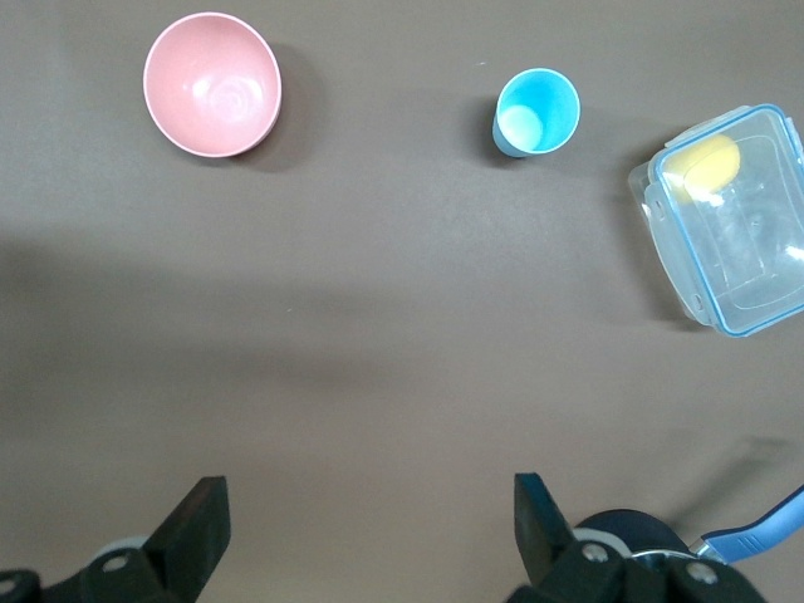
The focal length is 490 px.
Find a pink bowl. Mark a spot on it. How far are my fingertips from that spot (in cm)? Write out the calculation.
Where the fingertips would meet: pixel (373, 480), depth ≈ 16.4 cm
Pink bowl: pixel (210, 78), depth ≈ 50.7 cm
Forward = object depth − fingertip depth = 50.7 − 16.4 = 34.3 cm
Right of the fingertips ≈ -19.4 cm
Down from the fingertips ≈ -29.6 cm
Distance = √(forward² + right² + down²) = √(34.3² + (-19.4)² + (-29.6)²) = 49.3 cm
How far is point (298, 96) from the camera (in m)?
0.523
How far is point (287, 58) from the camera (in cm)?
51.8
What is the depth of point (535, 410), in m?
0.568
